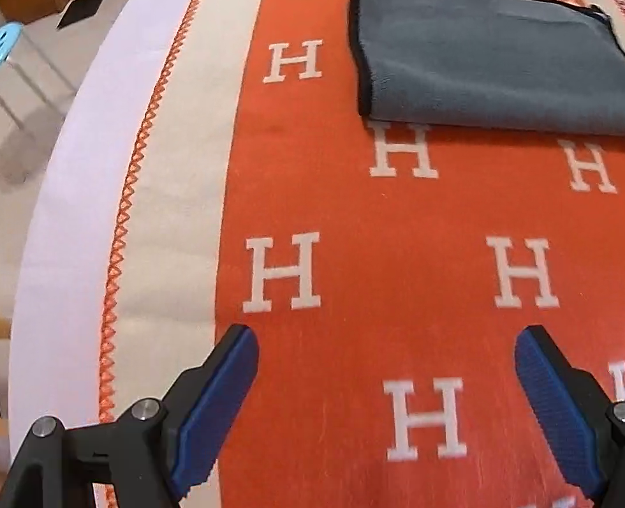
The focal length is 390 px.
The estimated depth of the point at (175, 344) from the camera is 22.3 centimetres.
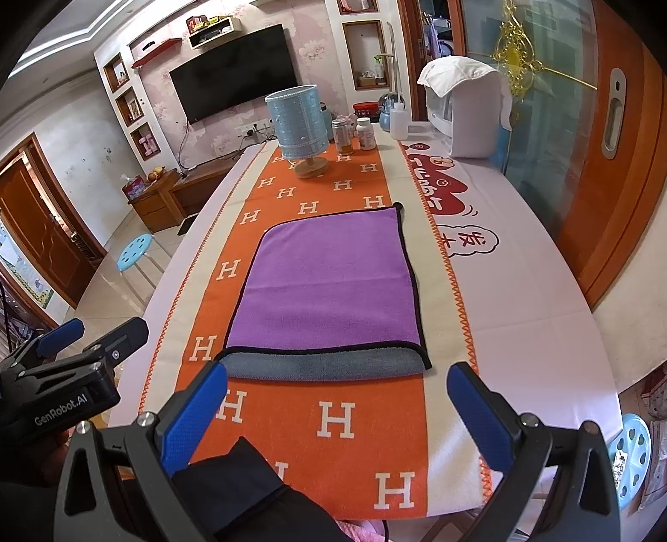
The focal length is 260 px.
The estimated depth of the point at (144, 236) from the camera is 135.7 centimetres.
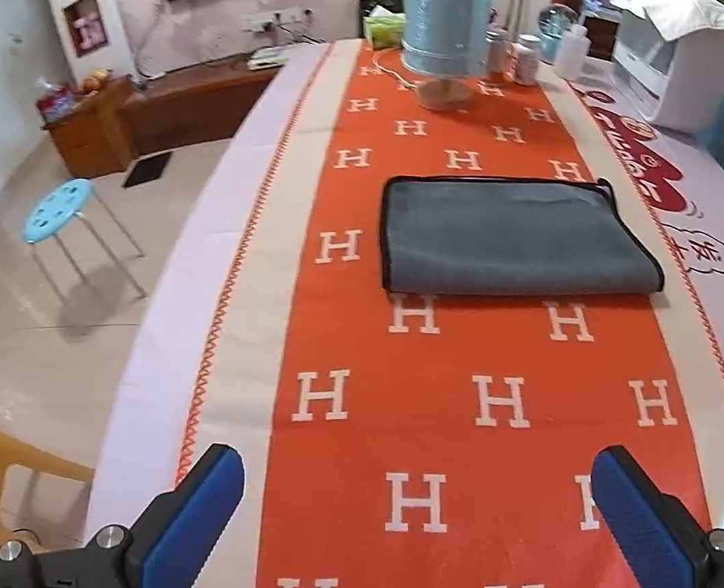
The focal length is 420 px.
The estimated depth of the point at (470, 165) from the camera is 53.2 centimetres.
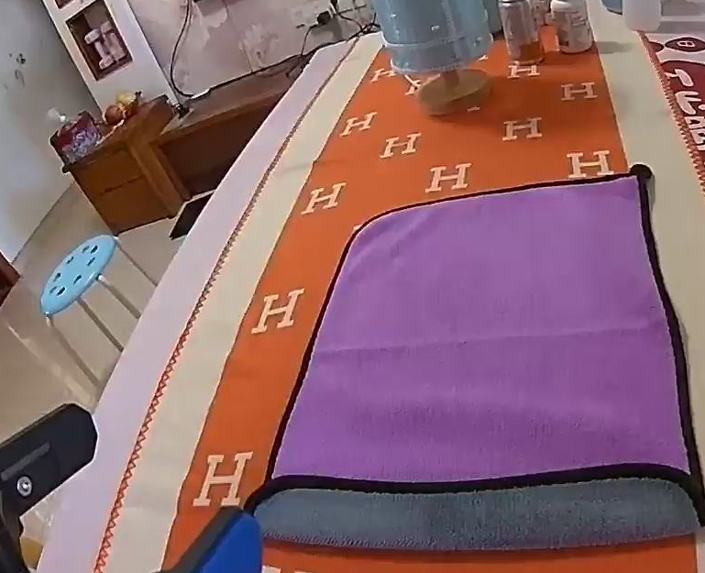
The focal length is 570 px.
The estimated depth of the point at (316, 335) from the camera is 48.4 centimetres.
